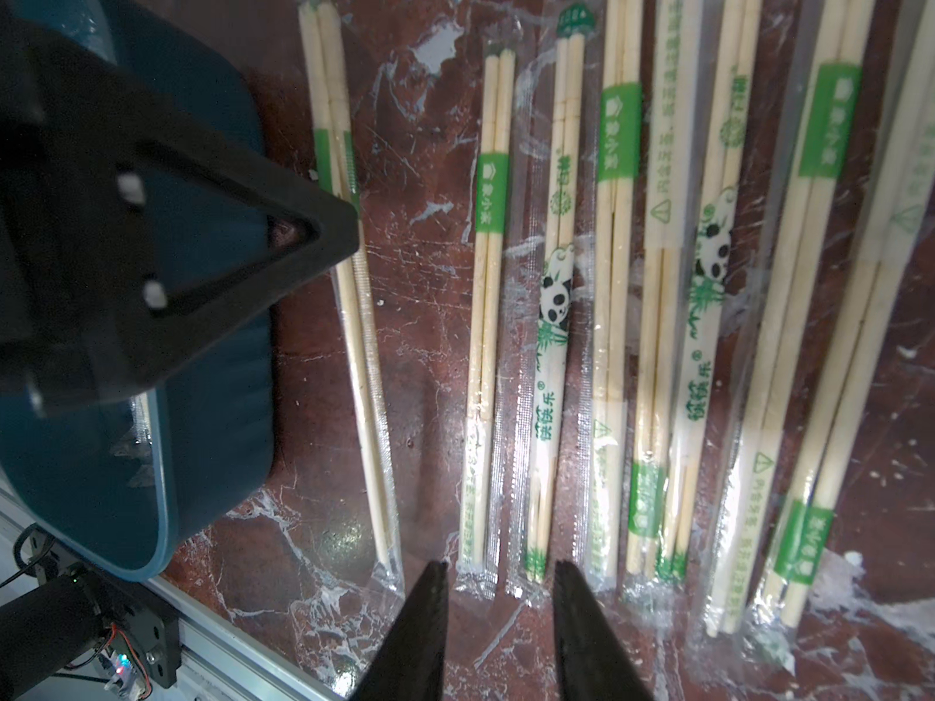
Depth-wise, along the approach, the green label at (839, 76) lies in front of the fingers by 6.4 cm.
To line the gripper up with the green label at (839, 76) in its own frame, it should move 9.1 cm to the right and 10.2 cm up.
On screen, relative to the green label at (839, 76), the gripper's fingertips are lower.
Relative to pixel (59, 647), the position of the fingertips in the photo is higher.
